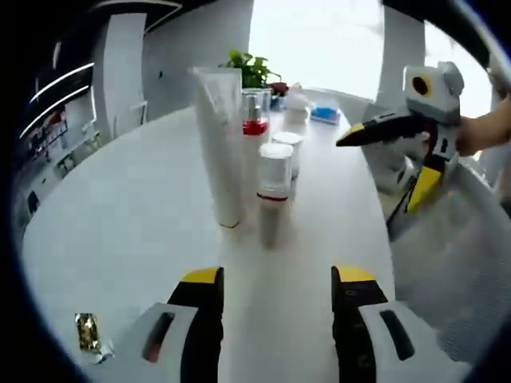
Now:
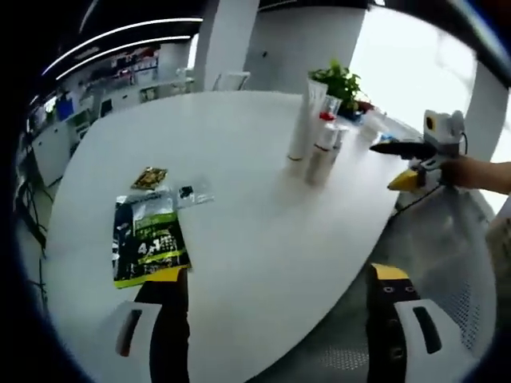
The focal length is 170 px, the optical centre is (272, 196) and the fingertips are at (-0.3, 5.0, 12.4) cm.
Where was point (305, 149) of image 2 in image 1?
[240, 201]
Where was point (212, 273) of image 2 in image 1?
out of view
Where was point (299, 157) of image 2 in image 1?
[235, 219]
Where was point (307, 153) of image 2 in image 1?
[247, 206]
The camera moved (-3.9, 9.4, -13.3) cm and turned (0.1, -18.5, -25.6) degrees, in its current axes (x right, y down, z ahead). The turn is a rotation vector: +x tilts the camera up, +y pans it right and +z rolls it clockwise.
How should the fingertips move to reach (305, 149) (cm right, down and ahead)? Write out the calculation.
Same point in image 1: (240, 201)
Lens distortion: small
With the camera's turn undone = (240, 201) rotated by (-0.1, 18.5, 25.6) degrees = (295, 199)
Parallax in y = 199 - 149 = 50 px
Pixels from centre = 199 - 196 = 3 px
Depth = (focal length * move down - pixels from centre * move ahead) / parallax = (170 * 9.4 - 3 * (-13.3)) / 50 = (1598 - (-39.9)) / 50 = 1637.9 / 50 = 32.8 cm
Right of the camera ~ 6.7 cm
Down from the camera ~ -9.4 cm
From the fingertips = (right, down, depth) - fingertips = (6.7, -9.4, 32.8) - (-0.3, 5.0, 12.4) = (7.0, -14.4, 20.4) cm
Is that point where the fingertips would close? no
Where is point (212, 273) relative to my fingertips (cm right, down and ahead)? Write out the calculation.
Same point in image 1: out of view, so can't triangulate
Depth by eye ~ 17.3 cm
Right of the camera ~ -6.9 cm
Down from the camera ~ 8.9 cm
From the fingertips = (right, down, depth) - fingertips = (-6.9, 8.9, 17.3) - (-0.3, 5.0, 12.4) = (-6.6, 3.9, 4.9) cm
Is that point where the fingertips would close? no
